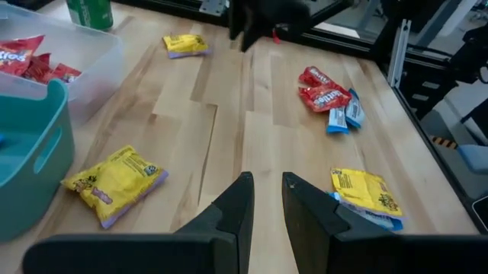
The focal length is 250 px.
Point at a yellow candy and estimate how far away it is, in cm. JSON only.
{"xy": [115, 185], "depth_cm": 23.8}
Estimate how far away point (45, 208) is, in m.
0.220
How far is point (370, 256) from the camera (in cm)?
4.2
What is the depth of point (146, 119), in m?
0.329
